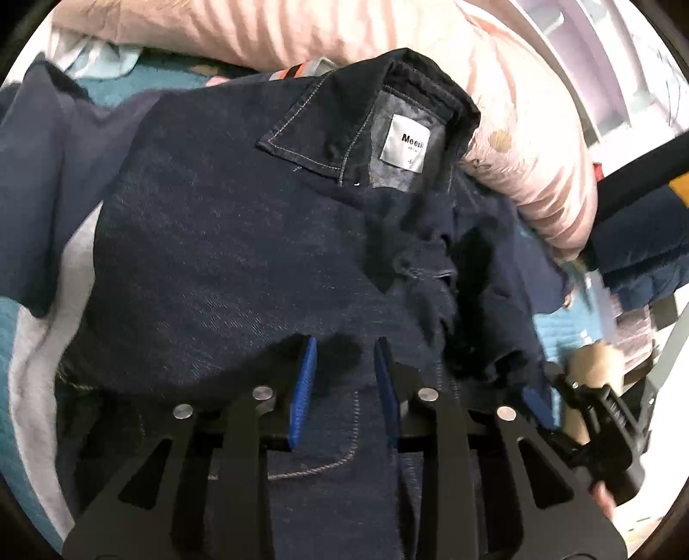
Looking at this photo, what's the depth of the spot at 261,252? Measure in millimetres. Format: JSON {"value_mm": 148}
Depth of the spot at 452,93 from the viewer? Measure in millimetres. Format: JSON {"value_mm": 187}
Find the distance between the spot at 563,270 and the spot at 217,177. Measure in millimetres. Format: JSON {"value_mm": 659}
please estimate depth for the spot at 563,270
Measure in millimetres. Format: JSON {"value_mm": 457}
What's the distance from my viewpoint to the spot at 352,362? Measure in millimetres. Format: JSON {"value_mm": 146}
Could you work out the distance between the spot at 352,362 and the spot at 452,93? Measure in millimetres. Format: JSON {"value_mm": 239}
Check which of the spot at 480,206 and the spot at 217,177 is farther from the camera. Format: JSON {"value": "spot at 480,206"}
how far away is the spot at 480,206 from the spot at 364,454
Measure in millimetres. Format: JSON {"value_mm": 314}
